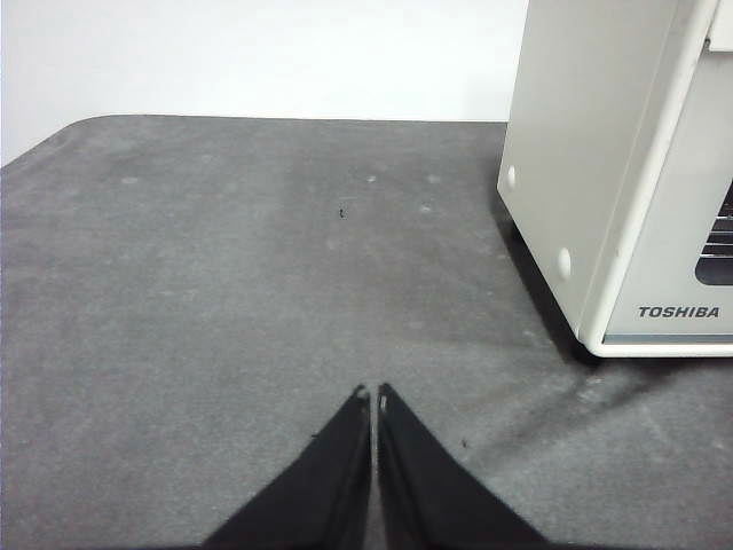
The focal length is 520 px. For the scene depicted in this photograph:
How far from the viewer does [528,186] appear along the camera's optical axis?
36.3cm

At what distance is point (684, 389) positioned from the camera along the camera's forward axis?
0.290 m

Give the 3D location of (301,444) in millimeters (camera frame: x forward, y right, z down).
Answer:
(251, -35, 81)

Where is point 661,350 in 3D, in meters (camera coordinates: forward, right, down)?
(0.272, 0.149, 0.039)

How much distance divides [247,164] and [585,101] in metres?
0.375

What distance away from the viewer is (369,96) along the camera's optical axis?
0.676m

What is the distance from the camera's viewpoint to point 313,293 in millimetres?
357

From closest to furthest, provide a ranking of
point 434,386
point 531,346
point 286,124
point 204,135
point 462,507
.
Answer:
point 462,507 < point 434,386 < point 531,346 < point 204,135 < point 286,124

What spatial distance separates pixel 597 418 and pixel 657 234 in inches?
3.94

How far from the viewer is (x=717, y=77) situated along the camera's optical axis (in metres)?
0.197

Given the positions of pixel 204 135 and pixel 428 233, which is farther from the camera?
pixel 204 135

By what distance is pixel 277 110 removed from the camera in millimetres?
681

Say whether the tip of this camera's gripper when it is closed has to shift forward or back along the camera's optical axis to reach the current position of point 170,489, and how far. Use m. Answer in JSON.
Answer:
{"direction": "forward", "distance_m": 0.106}

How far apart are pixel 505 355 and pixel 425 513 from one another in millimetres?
249

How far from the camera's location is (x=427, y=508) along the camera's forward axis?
0.072m

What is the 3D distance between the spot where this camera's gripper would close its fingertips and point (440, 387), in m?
0.169

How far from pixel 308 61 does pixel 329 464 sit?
64.2 centimetres

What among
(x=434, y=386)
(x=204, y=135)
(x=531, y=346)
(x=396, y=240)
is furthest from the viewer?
(x=204, y=135)

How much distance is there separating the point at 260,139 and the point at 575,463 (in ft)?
1.665

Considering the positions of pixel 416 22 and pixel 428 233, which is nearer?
pixel 428 233

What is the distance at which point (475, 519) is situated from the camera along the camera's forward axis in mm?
69

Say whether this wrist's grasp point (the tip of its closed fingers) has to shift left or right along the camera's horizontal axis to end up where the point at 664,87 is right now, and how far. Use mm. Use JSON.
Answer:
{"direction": "right", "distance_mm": 111}

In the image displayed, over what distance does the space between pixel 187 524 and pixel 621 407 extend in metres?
0.219

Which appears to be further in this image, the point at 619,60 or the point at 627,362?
the point at 627,362

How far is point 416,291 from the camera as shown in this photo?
1.194ft

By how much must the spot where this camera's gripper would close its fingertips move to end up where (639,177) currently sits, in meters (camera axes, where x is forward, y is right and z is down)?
(0.098, 0.111, -0.071)

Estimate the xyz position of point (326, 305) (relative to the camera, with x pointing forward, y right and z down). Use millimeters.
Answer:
(346, -32, 20)
